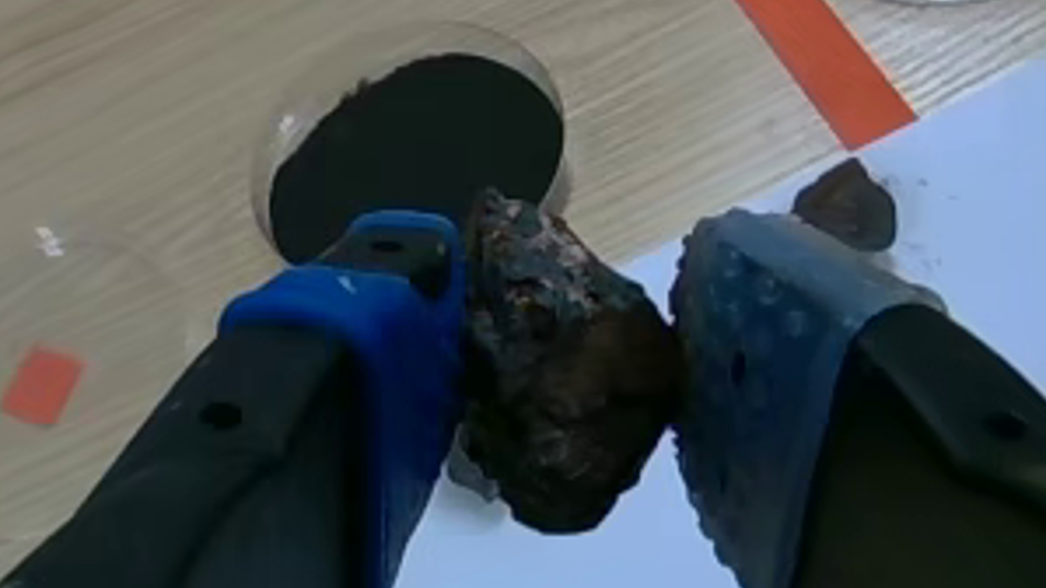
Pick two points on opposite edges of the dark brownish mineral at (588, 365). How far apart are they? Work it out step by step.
Real span ≈ 2.2 cm
Endpoints: (467, 359), (683, 370)
Apparent span = √((683 - 467)² + (370 - 359)²) = 216 px
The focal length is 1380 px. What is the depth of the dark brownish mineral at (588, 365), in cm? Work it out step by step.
Distance from the camera = focal length × real span / apparent span = 1380 × 2.2 / 216 = 14.1 cm
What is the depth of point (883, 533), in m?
0.108
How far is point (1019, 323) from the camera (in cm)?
31.2
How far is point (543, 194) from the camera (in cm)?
35.7
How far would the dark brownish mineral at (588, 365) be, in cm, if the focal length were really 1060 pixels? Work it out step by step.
Distance from the camera = focal length × real span / apparent span = 1060 × 2.2 / 216 = 10.8 cm
